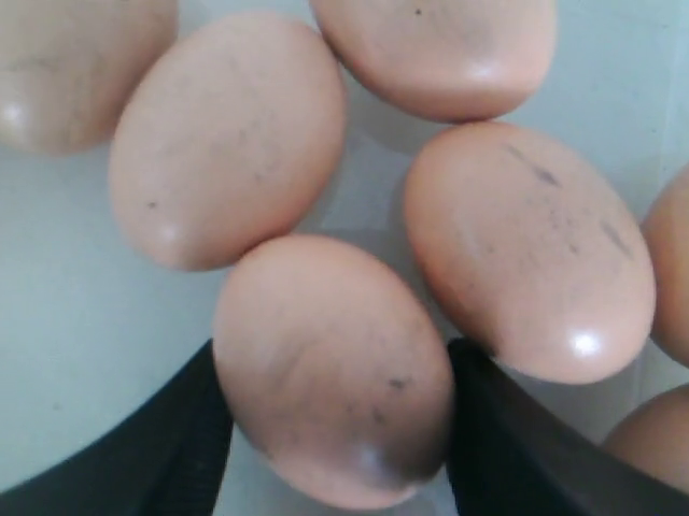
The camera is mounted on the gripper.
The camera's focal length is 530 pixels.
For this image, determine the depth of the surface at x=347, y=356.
86mm
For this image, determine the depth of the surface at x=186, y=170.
91mm
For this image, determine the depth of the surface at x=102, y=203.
143mm
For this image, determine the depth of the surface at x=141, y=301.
141mm
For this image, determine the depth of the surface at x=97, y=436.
138mm
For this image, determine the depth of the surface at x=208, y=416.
91mm
